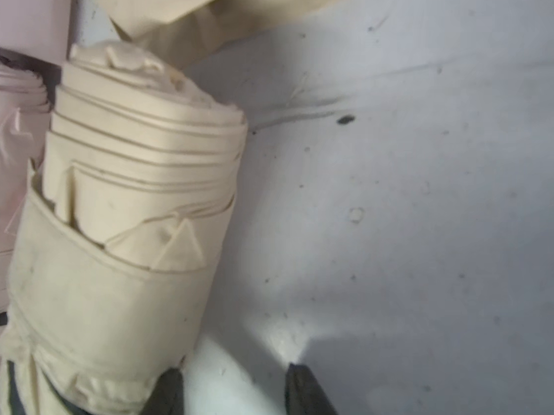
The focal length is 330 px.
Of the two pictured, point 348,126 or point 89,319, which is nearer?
point 89,319

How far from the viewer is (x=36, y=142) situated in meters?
0.120

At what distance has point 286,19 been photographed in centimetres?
9.6

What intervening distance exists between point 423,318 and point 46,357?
93mm

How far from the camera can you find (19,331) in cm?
7.9

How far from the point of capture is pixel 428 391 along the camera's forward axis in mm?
90

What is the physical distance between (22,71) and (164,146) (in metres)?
0.089

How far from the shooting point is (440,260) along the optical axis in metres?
0.088

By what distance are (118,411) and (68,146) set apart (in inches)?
2.41

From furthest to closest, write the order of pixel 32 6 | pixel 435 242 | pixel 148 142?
1. pixel 32 6
2. pixel 435 242
3. pixel 148 142

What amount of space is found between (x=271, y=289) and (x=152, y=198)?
4.9 centimetres

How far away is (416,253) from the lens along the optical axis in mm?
90

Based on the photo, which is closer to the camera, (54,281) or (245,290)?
(54,281)

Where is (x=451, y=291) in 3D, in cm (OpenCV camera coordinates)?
(4.1, 1.9, 8.7)

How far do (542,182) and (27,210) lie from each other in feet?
0.395

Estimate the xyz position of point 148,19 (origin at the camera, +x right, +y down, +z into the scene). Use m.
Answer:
(-0.033, -0.045, 0.081)

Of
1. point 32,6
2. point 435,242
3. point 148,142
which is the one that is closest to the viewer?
point 148,142

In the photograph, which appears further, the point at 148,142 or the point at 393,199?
the point at 393,199

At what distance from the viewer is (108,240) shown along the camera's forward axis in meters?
0.071

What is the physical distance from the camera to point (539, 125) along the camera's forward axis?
0.262 ft

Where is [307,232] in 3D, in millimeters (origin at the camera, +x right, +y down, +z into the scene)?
(8, 7, 99)

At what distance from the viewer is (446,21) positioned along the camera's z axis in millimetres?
84
